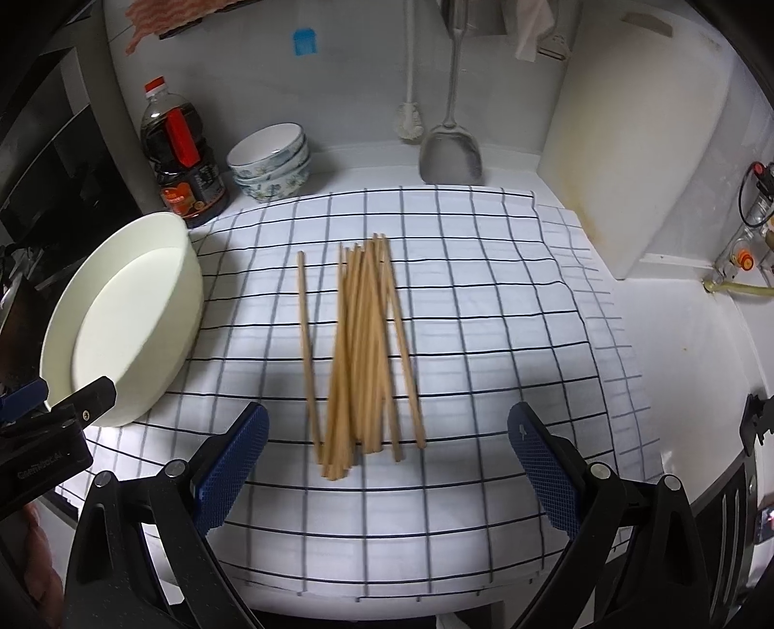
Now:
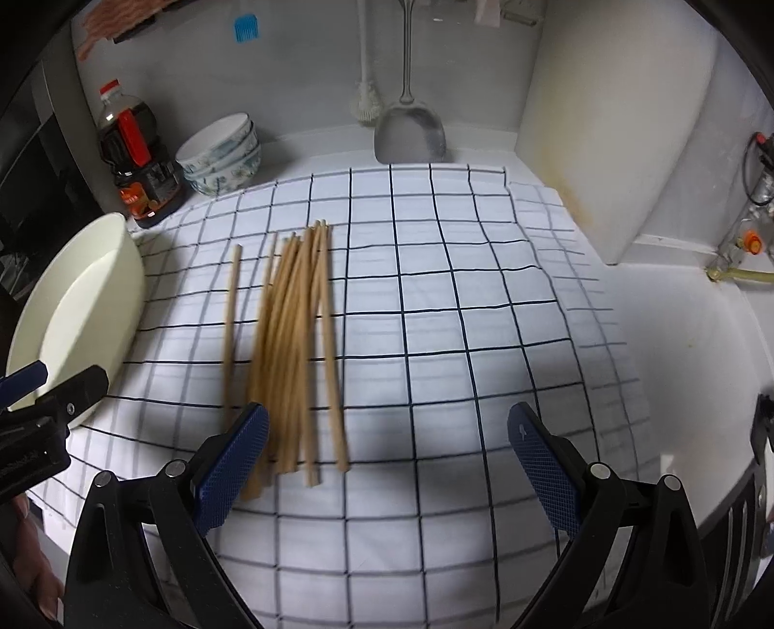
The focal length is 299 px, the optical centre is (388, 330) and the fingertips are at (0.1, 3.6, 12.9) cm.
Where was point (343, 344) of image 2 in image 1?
[413, 344]
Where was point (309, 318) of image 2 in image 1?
[383, 321]
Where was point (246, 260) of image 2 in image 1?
[311, 266]
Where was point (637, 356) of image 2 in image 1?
[641, 357]
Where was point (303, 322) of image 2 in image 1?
[378, 325]
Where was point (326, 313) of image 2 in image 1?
[397, 317]
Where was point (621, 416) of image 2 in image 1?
[628, 404]
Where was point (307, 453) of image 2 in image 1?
[392, 435]
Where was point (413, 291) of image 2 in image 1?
[465, 300]
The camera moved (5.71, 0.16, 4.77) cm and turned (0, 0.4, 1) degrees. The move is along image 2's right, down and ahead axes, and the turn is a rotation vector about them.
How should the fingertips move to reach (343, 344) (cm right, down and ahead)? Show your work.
Match in image 1: (413, 344)
Lens distortion: small
Corrected for the turn = (413, 344) rotated by (0, -0.4, -1) degrees = (411, 344)
Shift in x = 411 − 343 = 68 px
Pixels from centre = 411 − 388 = 23 px
Depth = (focal length × move right − pixels from centre × move ahead) ÷ shift = (299 × 5.71 − 23 × 4.77) ÷ 68 = (1707.29 − 109.71) ÷ 68 = 1597.58 ÷ 68 = 23.5 cm
Right of the camera = (x − centre x) × depth ÷ focal length = (343 − 388) × 23.5 ÷ 299 = -3.5 cm
Down from the camera = (y − centre y) × depth ÷ focal length = (344 − 330) × 23.5 ÷ 299 = 1.1 cm
Offset = (right, down, depth) − fingertips = (-3.5, 1.1, 23.5) − (0.1, 3.6, 12.9) = (-3.6, -2.5, 10.6) cm
Between the fingers? no
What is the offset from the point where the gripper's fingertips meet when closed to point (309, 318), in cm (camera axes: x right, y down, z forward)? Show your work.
Match in image 1: (383, 321)
Lens distortion: small
Corrected for the turn = (383, 321) rotated by (0, -0.4, -1) degrees = (381, 321)
Shift in x = 381 − 309 = 72 px
Pixels from centre = 381 − 388 = -7 px
Depth = (focal length × move right − pixels from centre × move ahead) ÷ shift = (299 × 5.71 − (-7) × 4.77) ÷ 72 = (1707.29 − (-33.39)) ÷ 72 = 1740.68 ÷ 72 = 24.2 cm
Right of the camera = (x − centre x) × depth ÷ focal length = (309 − 388) × 24.2 ÷ 299 = -6.4 cm
Down from the camera = (y − centre y) × depth ÷ focal length = (318 − 330) × 24.2 ÷ 299 = -1.0 cm
Offset = (right, down, depth) − fingertips = (-6.4, -1.0, 24.2) − (0.1, 3.6, 12.9) = (-6.5, -4.6, 11.3) cm
Between the fingers? no
